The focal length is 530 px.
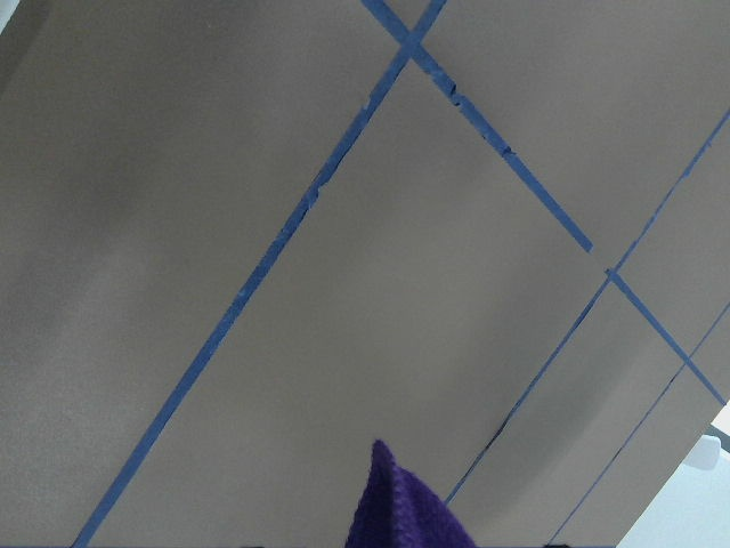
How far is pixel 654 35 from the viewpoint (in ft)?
1.480

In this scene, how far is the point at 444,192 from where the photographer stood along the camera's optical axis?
1.300ft

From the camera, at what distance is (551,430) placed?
704 millimetres

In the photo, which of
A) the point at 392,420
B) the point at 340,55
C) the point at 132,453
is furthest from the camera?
the point at 392,420

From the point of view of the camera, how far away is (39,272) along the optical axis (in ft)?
0.867

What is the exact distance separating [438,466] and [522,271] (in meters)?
0.235

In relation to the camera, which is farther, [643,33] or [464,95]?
[643,33]

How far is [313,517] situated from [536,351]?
291mm

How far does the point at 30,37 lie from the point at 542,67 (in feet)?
1.076

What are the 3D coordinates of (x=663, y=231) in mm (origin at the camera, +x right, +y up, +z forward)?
(349, 54, 622)

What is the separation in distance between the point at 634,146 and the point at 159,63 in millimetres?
442

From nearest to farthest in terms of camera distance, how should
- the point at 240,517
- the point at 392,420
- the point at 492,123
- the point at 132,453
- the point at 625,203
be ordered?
1. the point at 132,453
2. the point at 492,123
3. the point at 240,517
4. the point at 392,420
5. the point at 625,203

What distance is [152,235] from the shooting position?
0.288 metres

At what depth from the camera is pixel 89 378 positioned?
304 mm

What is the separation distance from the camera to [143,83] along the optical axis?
25.2 centimetres

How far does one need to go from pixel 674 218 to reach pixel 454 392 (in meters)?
0.346

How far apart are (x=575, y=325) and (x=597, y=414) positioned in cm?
23.5

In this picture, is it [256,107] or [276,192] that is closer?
[256,107]

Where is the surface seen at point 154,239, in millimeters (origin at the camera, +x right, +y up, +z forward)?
(-115, 21, 289)

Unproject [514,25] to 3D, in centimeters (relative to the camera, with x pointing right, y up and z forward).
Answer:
(10.2, 17.2, 36.2)

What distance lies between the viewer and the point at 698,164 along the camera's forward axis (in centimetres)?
60.0

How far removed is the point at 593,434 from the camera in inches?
31.41

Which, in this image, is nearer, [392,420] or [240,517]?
[240,517]
